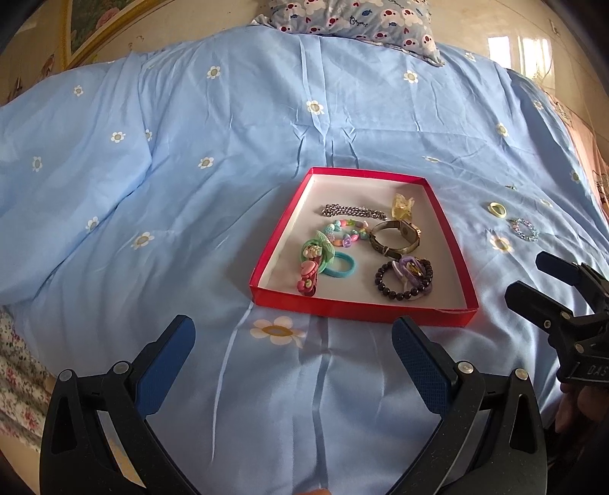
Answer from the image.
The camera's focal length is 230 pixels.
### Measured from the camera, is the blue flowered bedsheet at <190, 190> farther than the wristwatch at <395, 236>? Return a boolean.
True

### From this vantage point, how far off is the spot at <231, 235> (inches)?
About 11.5 inches

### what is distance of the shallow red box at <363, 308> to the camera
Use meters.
About 0.179 meters

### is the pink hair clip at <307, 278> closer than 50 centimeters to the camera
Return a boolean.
True

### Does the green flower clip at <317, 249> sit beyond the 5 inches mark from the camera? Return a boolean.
True

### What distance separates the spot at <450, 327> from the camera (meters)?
About 0.166 meters

